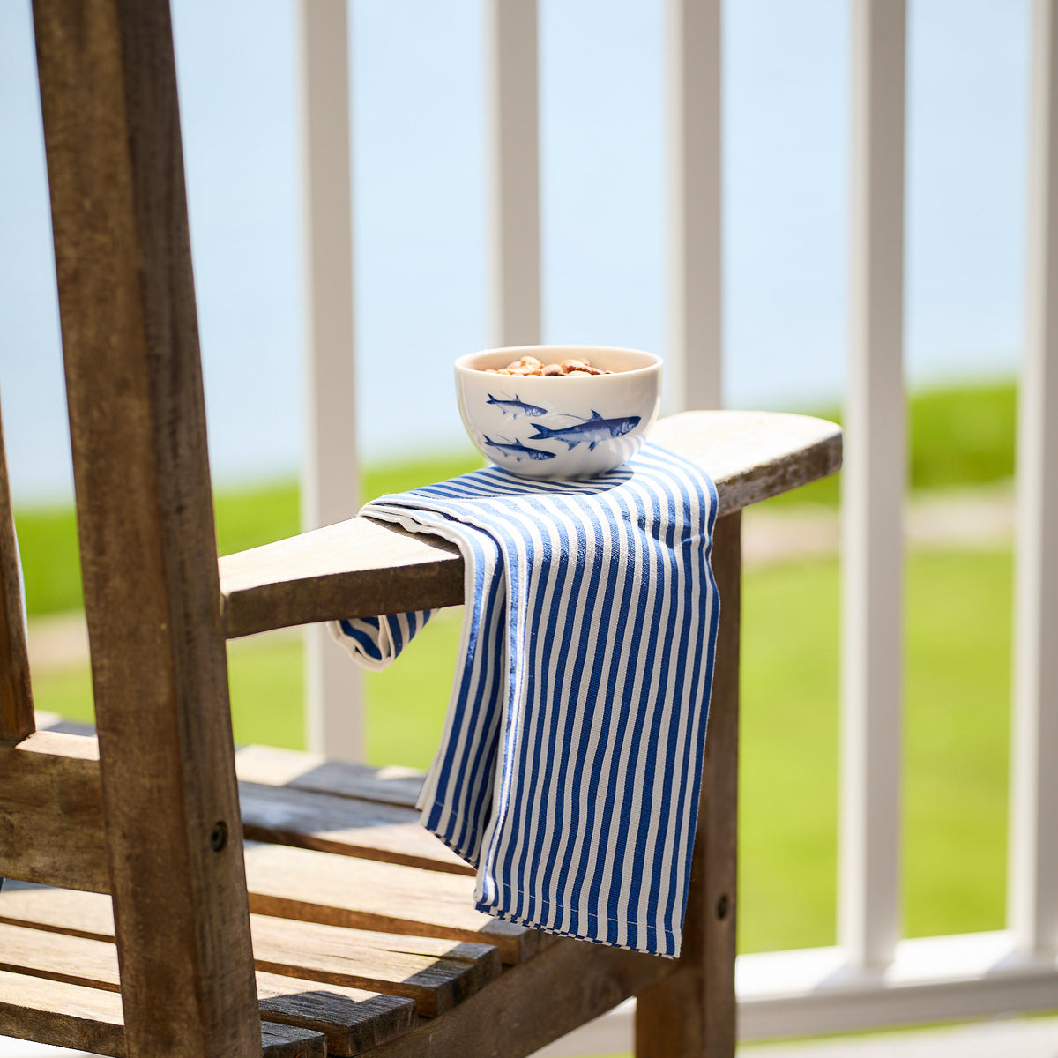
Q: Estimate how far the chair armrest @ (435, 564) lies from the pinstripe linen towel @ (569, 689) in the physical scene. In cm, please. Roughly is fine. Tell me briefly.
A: Just about 11 cm.
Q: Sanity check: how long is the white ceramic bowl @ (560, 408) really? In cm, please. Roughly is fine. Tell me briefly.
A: 12 cm end to end.
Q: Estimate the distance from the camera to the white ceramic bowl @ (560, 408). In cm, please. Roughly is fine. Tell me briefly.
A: Depth: 129 cm.
